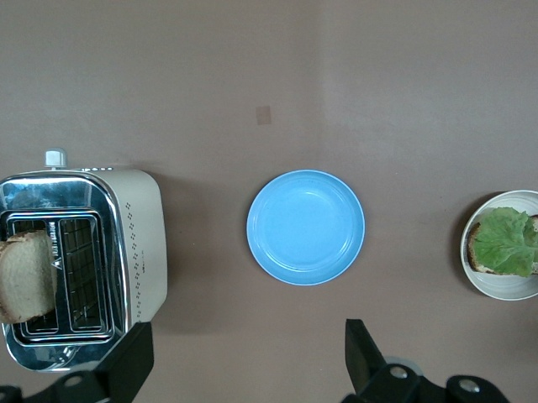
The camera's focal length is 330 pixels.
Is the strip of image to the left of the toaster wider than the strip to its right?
no
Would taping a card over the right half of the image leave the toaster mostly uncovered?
yes
